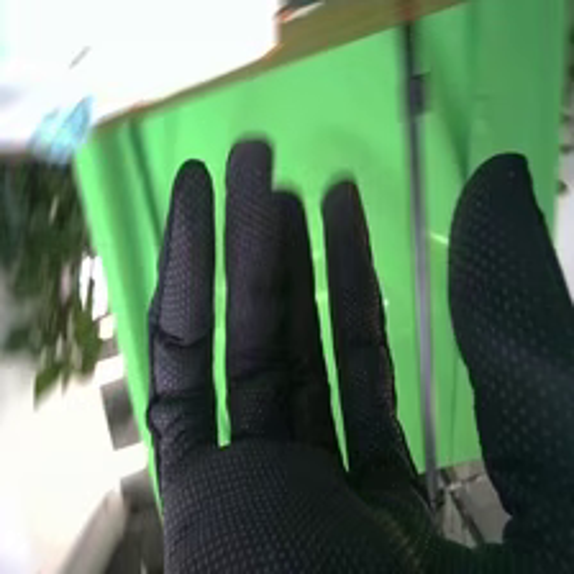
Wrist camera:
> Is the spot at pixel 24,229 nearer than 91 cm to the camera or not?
No
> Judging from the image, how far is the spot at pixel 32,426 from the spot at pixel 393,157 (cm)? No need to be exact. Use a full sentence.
Taking depth into account, the spot at pixel 32,426 and the spot at pixel 393,157 are 294 cm apart.
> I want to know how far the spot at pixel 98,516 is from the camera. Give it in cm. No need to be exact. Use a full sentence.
The spot at pixel 98,516 is at a depth of 289 cm.
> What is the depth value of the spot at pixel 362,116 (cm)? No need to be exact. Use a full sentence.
The spot at pixel 362,116 is at a depth of 113 cm.
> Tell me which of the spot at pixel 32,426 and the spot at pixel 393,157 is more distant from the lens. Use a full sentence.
Comparing how far the spot at pixel 32,426 and the spot at pixel 393,157 are from the camera, the farther is the spot at pixel 32,426.
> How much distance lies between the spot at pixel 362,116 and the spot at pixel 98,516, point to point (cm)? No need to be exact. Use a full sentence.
A string stretched from the spot at pixel 362,116 to the spot at pixel 98,516 would measure 328 cm.
